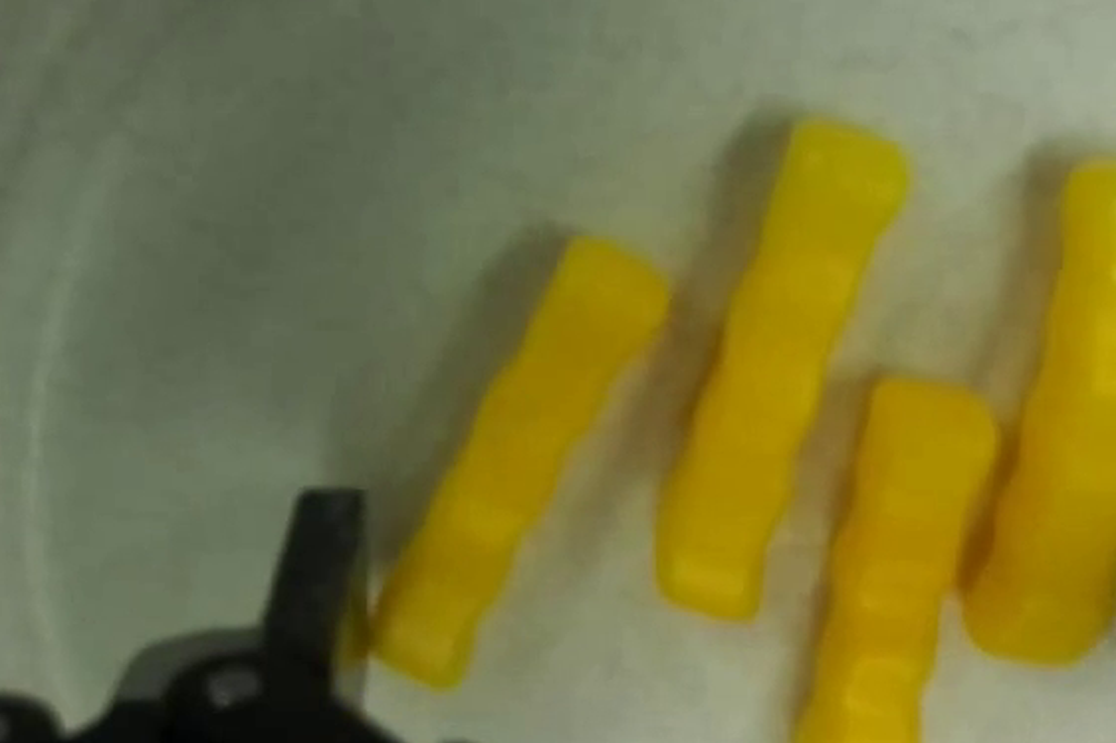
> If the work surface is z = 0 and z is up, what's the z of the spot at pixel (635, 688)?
Its height is 0.0cm.
